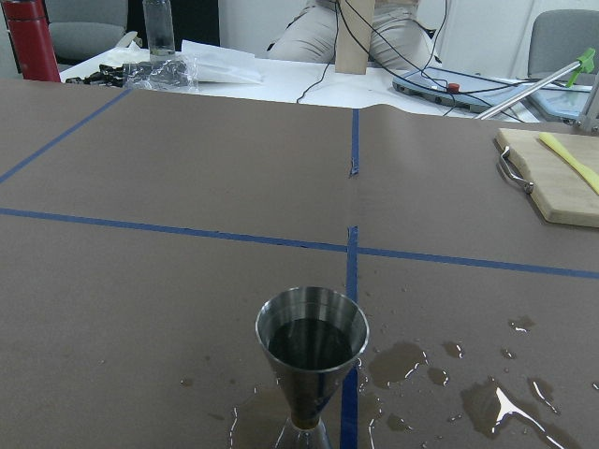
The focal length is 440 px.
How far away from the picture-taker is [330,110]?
0.730 metres

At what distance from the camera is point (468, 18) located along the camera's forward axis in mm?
2354

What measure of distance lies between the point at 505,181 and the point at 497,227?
0.114m

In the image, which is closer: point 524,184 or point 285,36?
point 524,184

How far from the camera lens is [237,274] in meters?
0.381

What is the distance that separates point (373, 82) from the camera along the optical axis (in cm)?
123.3

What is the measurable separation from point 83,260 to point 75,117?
362mm

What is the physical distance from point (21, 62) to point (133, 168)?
1.566ft

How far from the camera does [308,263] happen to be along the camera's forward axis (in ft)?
1.309

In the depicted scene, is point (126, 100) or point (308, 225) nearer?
point (308, 225)

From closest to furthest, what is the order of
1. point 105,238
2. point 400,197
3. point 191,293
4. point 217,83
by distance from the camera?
point 191,293, point 105,238, point 400,197, point 217,83

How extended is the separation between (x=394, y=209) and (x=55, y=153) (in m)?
0.429

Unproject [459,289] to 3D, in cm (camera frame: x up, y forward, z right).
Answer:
(-5.5, 37.9, 13.8)

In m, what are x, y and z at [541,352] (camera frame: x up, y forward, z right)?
(-0.094, 0.325, 0.181)

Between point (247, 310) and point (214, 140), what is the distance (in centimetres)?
33.2

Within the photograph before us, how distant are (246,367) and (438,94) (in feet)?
3.187

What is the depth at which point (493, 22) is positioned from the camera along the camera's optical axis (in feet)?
7.736

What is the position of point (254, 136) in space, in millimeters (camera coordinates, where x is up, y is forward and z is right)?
(131, 628, -66)

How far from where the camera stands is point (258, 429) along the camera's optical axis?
0.870 feet

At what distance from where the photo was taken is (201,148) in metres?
0.588

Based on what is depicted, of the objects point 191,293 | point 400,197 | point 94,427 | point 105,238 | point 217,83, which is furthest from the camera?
point 217,83

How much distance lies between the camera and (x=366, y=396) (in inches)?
11.35

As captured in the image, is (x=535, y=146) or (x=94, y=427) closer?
(x=94, y=427)
